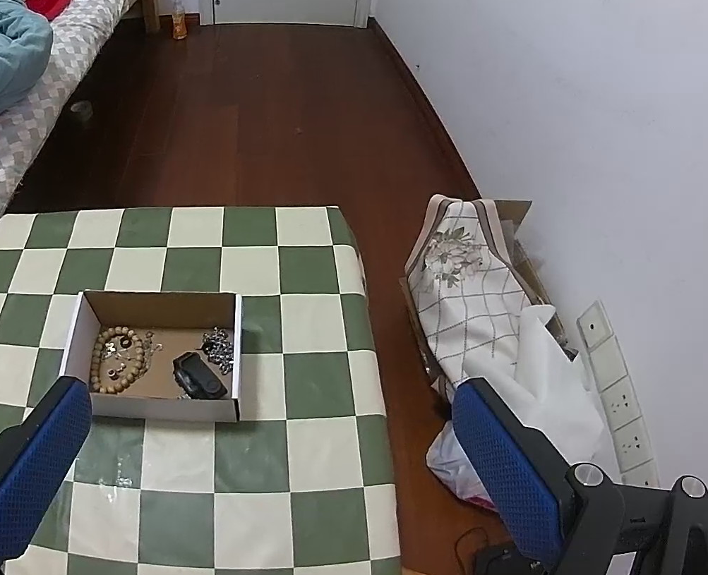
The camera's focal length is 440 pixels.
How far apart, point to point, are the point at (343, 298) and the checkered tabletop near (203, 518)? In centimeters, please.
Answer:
approximately 31.8 centimeters
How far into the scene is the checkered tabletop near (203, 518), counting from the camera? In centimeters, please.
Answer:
approximately 37.8 centimeters
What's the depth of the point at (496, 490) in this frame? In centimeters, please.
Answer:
approximately 9.2 centimeters
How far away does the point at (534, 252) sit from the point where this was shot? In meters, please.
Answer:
approximately 1.069 meters
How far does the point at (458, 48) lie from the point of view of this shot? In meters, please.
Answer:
approximately 1.337 meters
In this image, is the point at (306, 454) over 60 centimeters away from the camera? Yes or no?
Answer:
no
